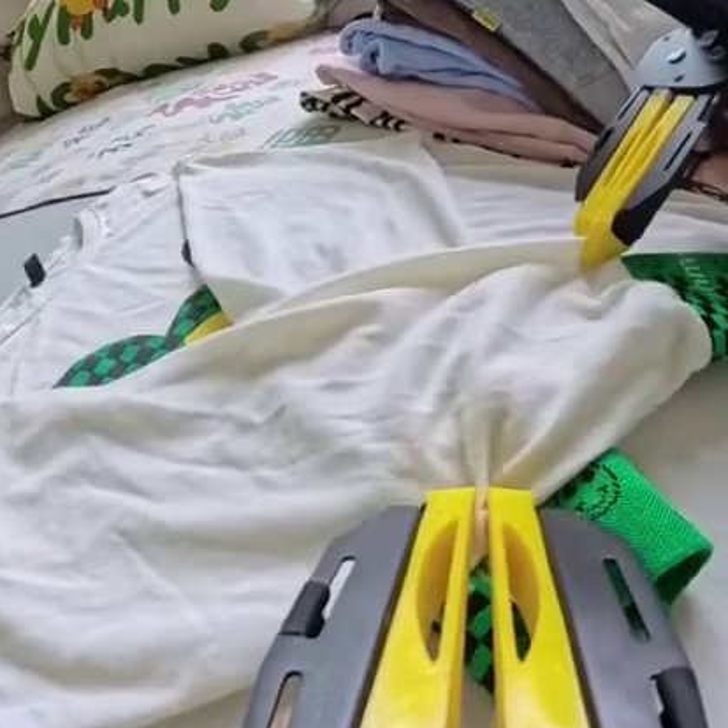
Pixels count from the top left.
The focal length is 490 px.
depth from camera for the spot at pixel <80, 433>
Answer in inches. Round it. ~11 in
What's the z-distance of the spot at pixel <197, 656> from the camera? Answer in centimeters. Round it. ~17 cm
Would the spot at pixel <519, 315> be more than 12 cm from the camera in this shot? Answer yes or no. Yes
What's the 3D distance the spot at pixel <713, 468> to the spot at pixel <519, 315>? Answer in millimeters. ~123 mm
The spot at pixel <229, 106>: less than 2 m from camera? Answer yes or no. Yes
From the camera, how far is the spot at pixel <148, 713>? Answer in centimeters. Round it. ~16 cm
